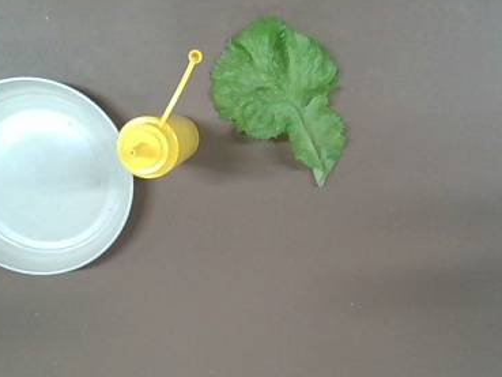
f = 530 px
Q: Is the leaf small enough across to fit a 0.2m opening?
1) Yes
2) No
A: 1
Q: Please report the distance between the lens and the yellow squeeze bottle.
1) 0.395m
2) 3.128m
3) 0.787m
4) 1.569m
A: 1
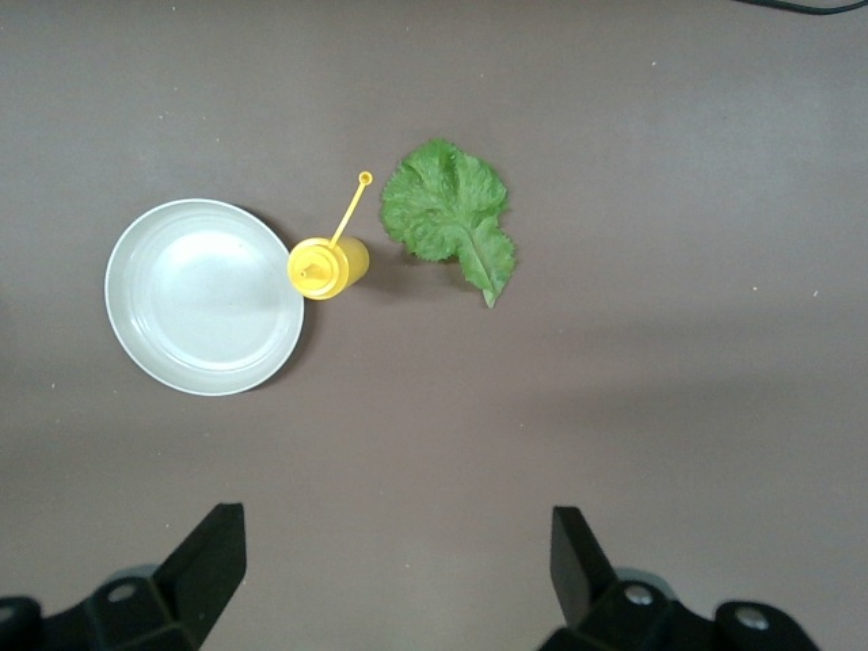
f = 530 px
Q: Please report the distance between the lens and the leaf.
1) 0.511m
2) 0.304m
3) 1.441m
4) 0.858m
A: 1
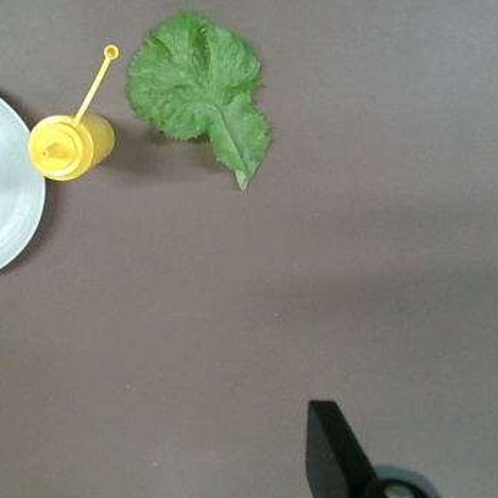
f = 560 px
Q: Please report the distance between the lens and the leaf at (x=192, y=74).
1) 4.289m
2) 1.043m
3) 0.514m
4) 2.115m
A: 3
